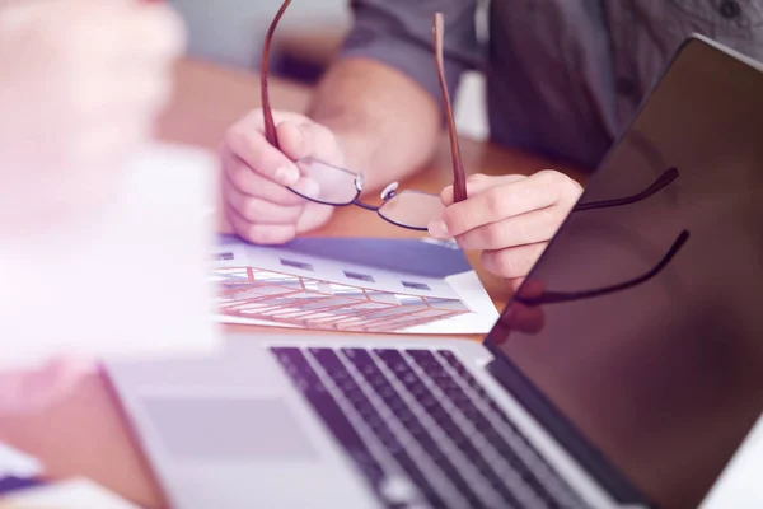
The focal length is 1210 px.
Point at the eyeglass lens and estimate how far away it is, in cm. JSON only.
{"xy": [324, 182], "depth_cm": 91.0}
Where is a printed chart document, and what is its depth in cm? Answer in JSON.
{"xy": [350, 286], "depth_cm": 82.8}
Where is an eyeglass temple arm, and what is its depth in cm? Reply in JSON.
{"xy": [449, 115], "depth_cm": 82.7}
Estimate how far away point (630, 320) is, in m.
0.72
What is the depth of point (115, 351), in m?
0.70
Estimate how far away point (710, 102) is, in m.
0.71
